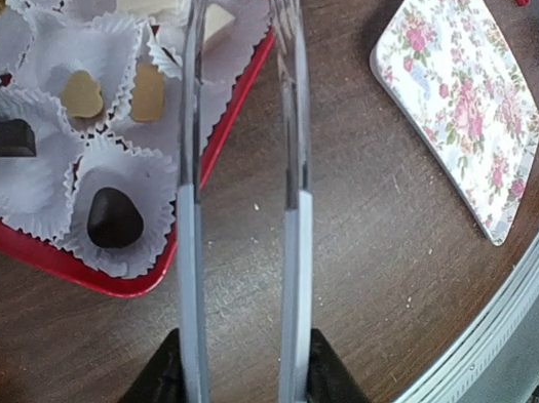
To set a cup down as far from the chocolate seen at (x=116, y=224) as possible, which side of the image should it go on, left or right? Right
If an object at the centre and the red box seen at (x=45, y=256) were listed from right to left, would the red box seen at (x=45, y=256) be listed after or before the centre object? After
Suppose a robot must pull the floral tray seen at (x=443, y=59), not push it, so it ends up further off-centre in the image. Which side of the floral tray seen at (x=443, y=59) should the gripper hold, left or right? Right
